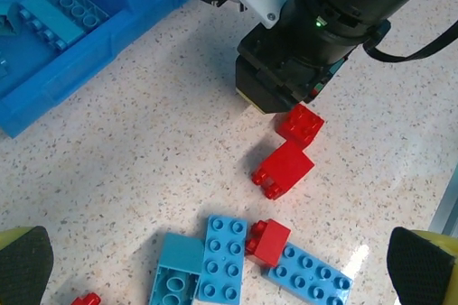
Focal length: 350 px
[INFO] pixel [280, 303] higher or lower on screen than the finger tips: lower
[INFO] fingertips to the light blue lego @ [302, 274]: 213 millimeters
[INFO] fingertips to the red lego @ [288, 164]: 214 millimeters
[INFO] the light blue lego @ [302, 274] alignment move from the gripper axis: right: 65 millimeters / down: 161 millimeters
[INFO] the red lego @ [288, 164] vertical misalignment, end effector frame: down: 97 millimeters
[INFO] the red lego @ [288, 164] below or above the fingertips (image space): above
